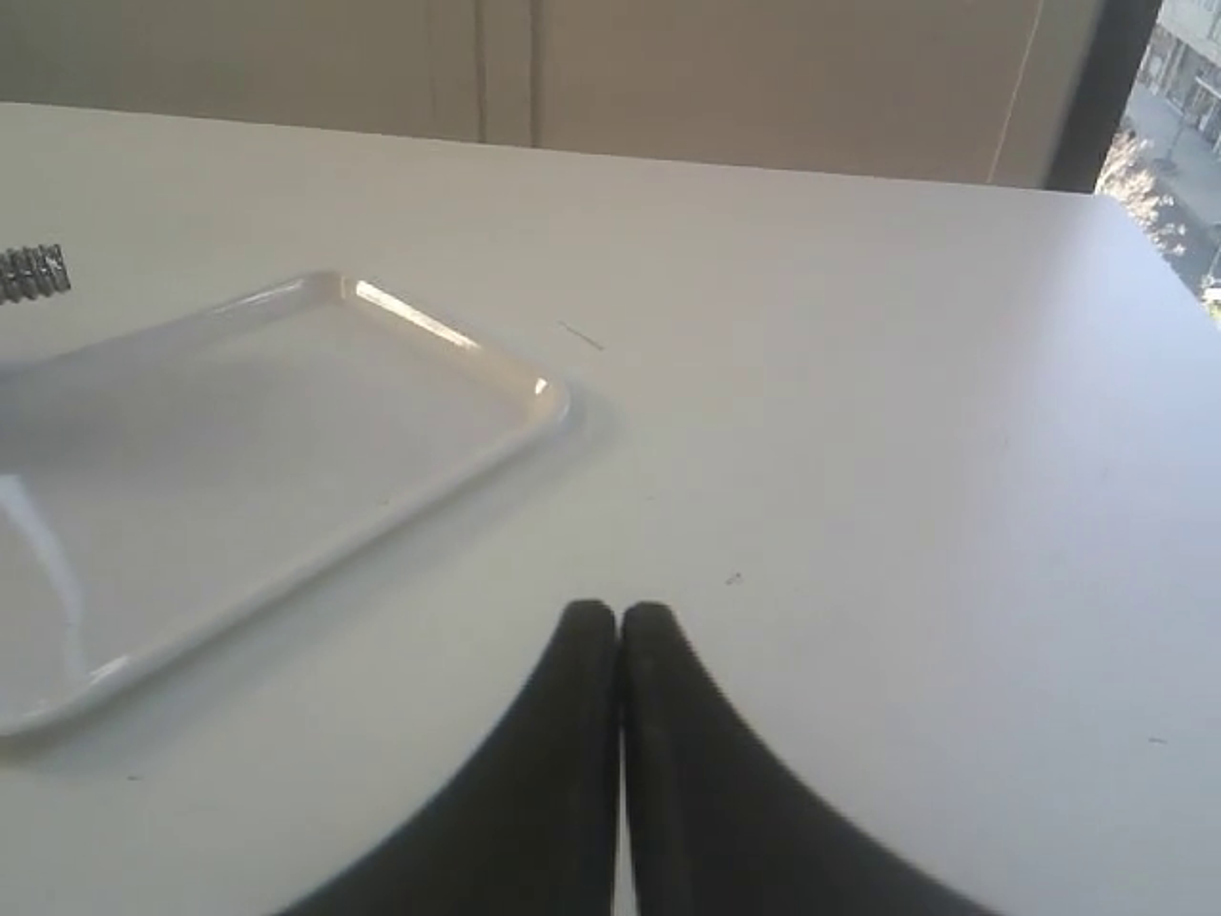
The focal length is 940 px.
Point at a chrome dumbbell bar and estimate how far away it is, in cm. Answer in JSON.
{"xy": [31, 271], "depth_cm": 42.7}
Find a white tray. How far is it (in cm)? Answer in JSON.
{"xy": [193, 462], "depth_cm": 38.7}
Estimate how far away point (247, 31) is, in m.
0.846
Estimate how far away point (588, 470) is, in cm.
38.9
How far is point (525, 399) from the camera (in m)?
0.429
